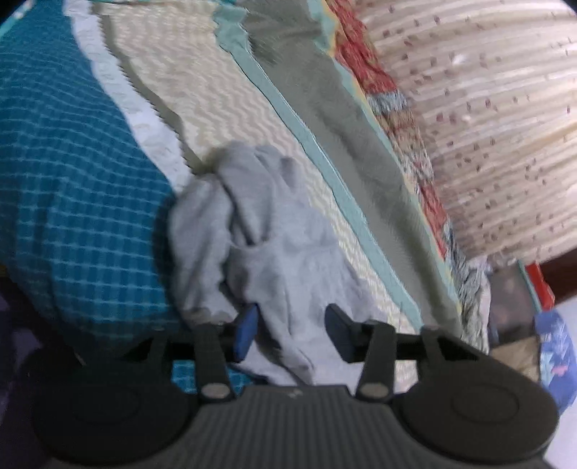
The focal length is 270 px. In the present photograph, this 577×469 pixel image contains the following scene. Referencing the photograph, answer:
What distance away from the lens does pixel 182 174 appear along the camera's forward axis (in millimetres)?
213

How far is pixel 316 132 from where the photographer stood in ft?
1.818

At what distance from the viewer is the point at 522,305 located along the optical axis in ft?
3.442

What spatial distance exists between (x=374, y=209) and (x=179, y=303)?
23.80 inches

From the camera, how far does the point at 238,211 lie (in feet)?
0.652

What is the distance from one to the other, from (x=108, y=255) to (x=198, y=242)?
65 millimetres

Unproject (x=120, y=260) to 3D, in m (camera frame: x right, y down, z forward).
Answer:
(-0.117, 0.008, 0.152)

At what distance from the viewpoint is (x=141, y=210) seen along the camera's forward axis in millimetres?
174

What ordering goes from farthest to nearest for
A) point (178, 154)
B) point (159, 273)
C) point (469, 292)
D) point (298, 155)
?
point (469, 292) > point (298, 155) > point (178, 154) > point (159, 273)

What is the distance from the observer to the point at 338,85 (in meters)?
0.596

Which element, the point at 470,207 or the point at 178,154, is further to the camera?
the point at 470,207

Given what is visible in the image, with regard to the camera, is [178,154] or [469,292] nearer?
[178,154]

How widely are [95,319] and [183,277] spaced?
68mm

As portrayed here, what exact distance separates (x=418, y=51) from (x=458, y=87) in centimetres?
26.1

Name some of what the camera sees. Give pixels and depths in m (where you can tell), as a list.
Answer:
- beige striped curtain (487,126): 1.017 m
- teal checked cloth (72,188): 0.134 m
- cream zigzag bedspread (216,90): 0.320 m
- light grey pants (267,231)

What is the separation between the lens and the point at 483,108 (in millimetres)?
970

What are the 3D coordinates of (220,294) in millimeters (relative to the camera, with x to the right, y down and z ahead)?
(-51, 31, 177)

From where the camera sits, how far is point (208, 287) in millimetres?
170
